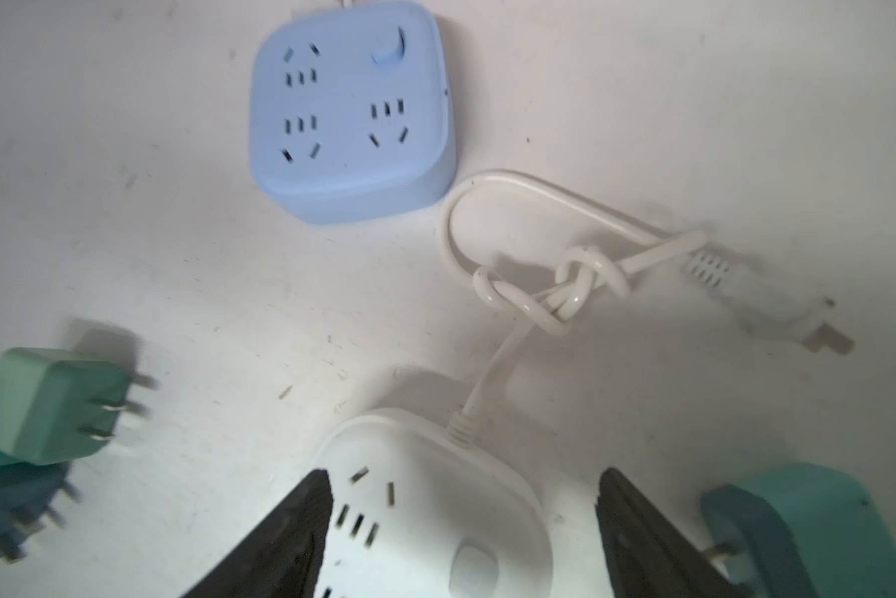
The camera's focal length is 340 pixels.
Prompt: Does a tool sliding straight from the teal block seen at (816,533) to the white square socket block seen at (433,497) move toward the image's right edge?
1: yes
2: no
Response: 2: no

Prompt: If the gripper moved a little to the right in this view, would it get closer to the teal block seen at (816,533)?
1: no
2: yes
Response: 2: yes

